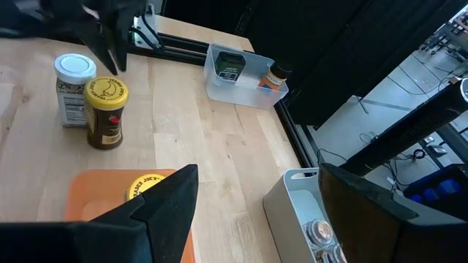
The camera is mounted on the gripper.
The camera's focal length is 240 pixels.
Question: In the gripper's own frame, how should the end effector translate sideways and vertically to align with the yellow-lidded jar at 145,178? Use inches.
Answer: 4.1 left, 2.9 down

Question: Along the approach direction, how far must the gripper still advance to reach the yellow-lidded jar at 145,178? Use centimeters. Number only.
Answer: 11.3

